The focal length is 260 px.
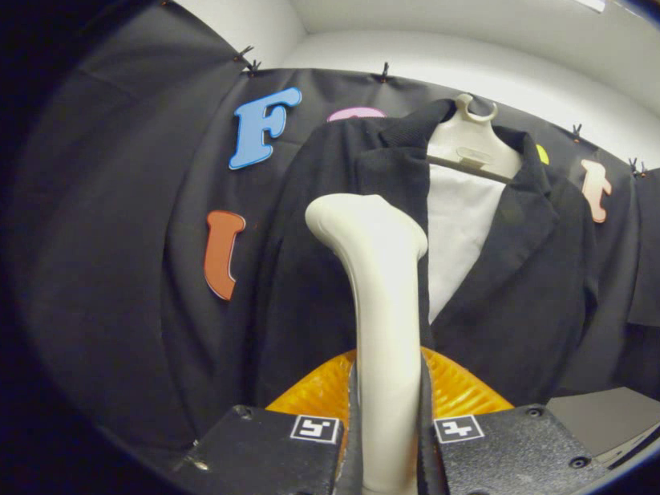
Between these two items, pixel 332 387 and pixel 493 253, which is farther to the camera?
pixel 493 253

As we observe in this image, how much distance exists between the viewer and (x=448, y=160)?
0.816 feet

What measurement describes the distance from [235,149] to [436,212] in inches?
28.76

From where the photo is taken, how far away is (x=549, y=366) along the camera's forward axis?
179mm

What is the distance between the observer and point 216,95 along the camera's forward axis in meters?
0.71

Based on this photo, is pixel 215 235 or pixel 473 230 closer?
pixel 473 230

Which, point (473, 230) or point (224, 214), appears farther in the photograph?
point (224, 214)

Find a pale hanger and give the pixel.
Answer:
[471,142]

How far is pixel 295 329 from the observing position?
217 millimetres

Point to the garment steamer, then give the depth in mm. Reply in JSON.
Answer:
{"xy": [378, 306], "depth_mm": 115}

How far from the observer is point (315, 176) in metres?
0.25

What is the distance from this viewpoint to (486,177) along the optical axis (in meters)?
0.23

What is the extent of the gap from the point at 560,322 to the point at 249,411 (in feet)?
0.96

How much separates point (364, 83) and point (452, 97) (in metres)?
0.31

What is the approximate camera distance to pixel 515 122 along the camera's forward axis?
2.110 feet

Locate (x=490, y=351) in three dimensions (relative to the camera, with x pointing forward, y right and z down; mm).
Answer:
(189, 140, 111)

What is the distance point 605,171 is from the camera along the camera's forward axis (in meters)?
0.54

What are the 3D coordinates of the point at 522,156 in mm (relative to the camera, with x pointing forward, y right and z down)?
(240, 227, -133)

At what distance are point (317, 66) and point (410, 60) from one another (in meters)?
0.36
